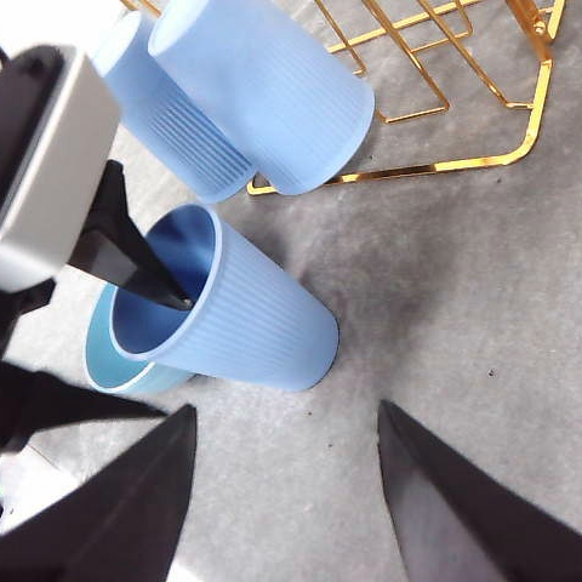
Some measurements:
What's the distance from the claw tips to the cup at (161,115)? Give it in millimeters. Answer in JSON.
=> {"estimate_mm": 261}
